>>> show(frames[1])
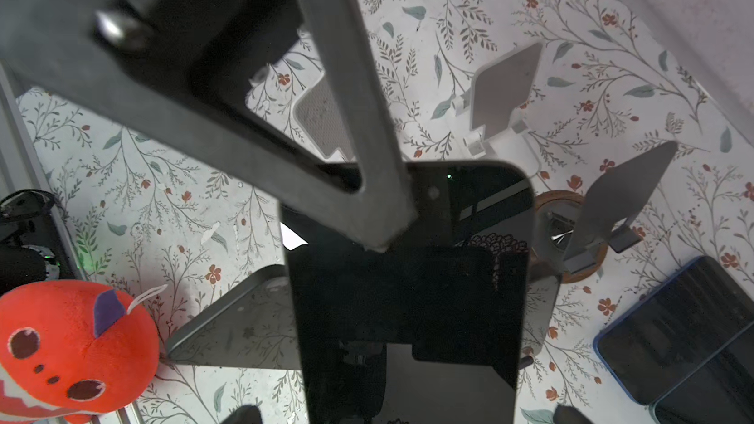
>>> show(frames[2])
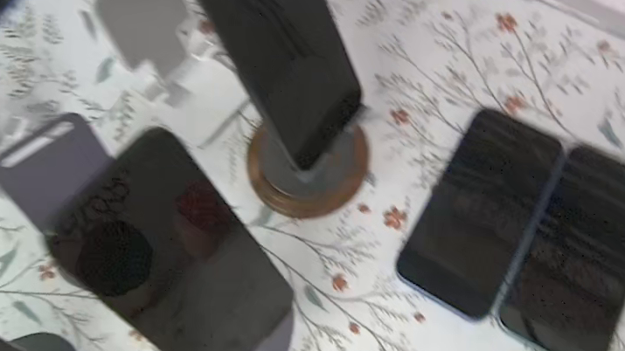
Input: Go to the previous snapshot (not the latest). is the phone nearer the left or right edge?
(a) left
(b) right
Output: b
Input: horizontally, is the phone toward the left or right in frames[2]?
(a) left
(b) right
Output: b
